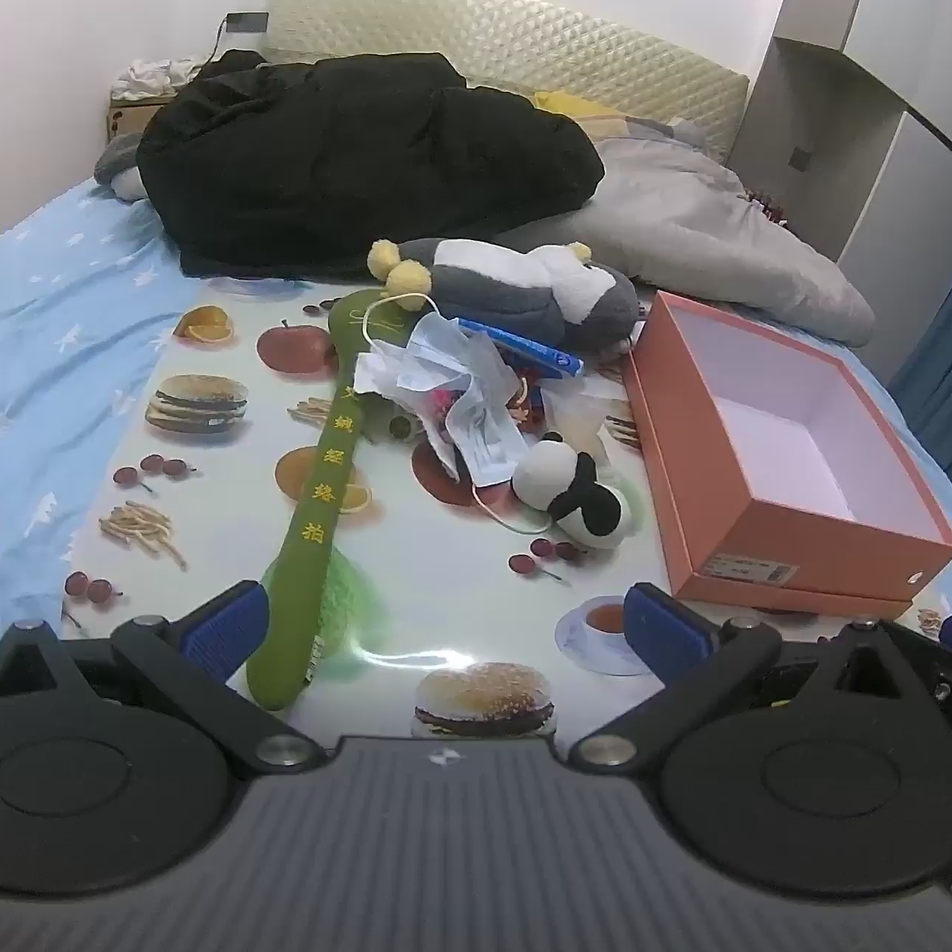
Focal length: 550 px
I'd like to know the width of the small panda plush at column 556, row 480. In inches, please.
2.2

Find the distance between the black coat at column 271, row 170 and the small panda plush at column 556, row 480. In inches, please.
20.4

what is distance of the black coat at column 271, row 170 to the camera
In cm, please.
59.7

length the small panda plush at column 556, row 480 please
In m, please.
0.103

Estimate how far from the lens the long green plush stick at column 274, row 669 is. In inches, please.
11.6

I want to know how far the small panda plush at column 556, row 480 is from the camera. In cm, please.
43.2

